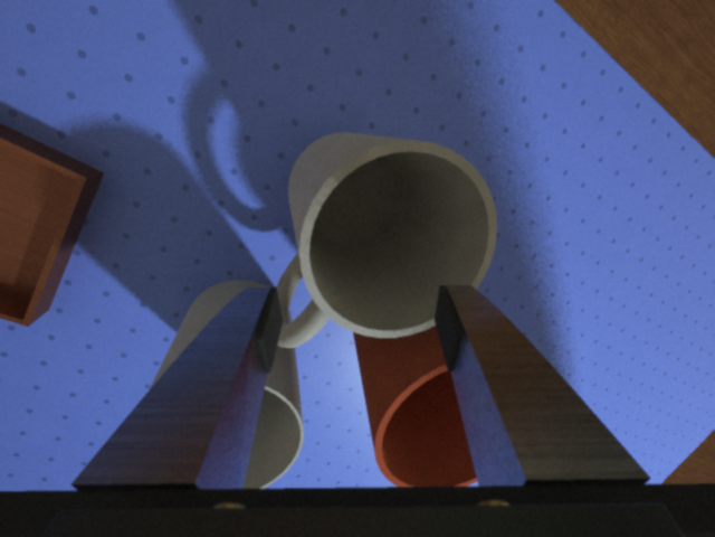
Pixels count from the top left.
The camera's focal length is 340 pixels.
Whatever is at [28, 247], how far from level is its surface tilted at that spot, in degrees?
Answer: 0
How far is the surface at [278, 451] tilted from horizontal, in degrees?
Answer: 90
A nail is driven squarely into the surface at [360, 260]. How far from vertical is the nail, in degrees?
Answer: 90
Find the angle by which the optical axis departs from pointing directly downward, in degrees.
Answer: 26
